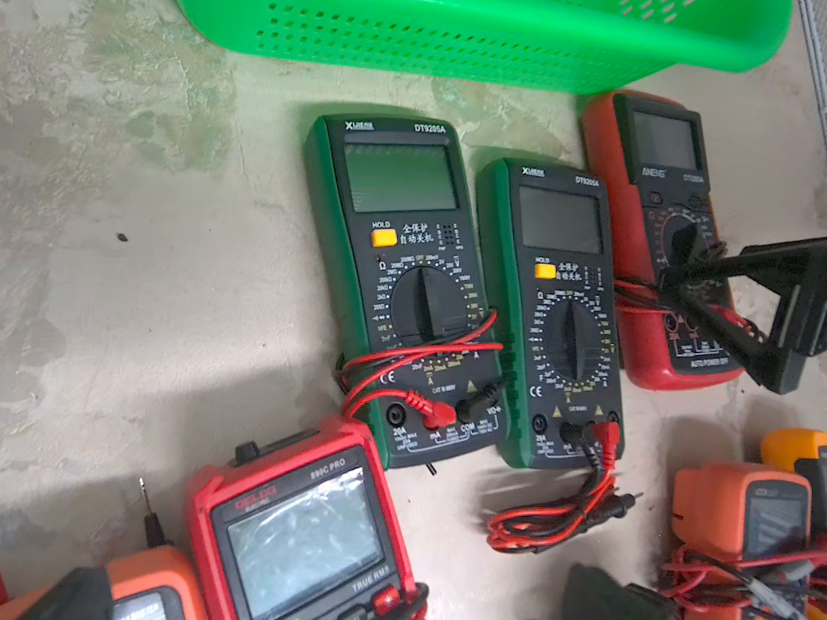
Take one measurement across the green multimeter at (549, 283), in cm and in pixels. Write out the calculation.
Physical size ≈ 16.5 cm
Opposite edges: (539, 161), (566, 468)
Size in pixels = √((566 − 539)² + (468 − 161)²) = 308 px
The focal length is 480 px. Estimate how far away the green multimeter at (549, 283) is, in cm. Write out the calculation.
Distance from the camera = focal length × physical size ÷ size in pixels = 480 × 16.5 ÷ 308 = 25.7 cm
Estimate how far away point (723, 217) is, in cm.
38.3
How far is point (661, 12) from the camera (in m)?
0.331
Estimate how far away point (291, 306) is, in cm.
24.6
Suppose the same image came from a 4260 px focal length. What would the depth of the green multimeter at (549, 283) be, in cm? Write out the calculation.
Distance from the camera = focal length × physical size ÷ size in pixels = 4260 × 16.5 ÷ 308 = 228.2 cm
